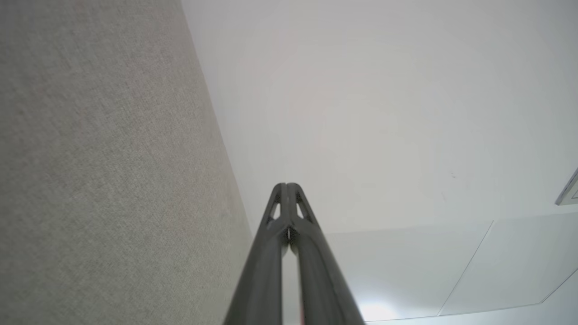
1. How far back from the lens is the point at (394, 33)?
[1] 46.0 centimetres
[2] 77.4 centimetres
[1] 46.0 centimetres
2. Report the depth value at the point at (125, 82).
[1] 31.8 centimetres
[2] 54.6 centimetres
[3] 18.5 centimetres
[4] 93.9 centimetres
[3] 18.5 centimetres
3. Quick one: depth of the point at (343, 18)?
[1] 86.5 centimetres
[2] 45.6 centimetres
[2] 45.6 centimetres
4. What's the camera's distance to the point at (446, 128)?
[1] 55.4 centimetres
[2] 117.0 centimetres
[1] 55.4 centimetres
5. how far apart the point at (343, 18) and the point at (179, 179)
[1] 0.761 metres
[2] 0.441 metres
[2] 0.441 metres
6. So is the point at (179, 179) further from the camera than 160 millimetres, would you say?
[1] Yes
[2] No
[1] Yes
